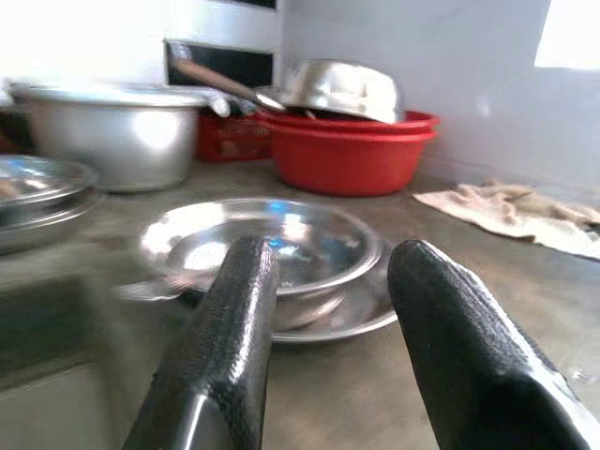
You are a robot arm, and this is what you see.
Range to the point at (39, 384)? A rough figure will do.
31 centimeters
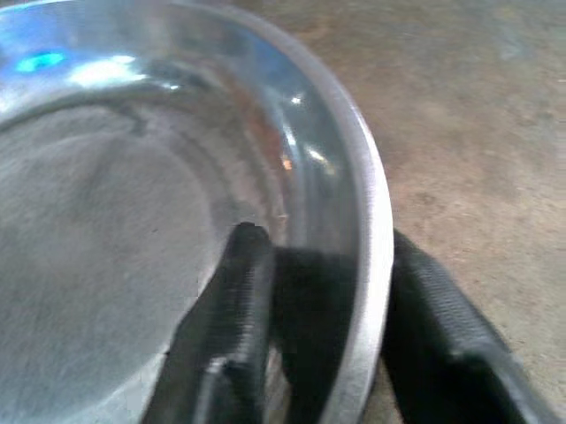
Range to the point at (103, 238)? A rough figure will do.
12 centimeters
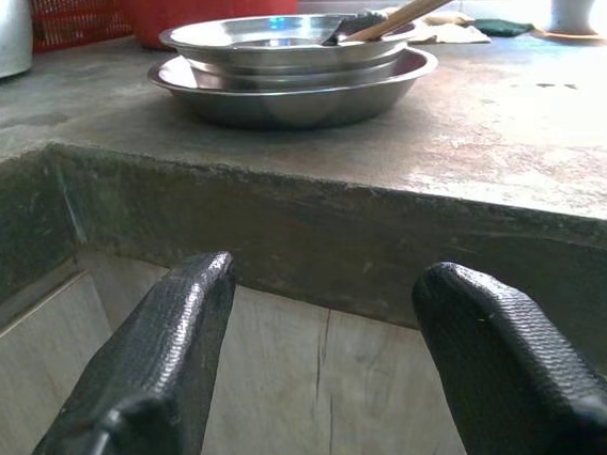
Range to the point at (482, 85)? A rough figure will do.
34 centimeters
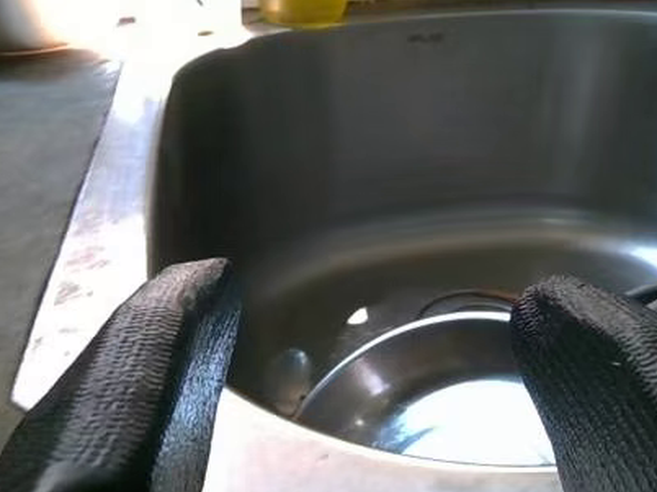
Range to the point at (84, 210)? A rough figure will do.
23 centimeters
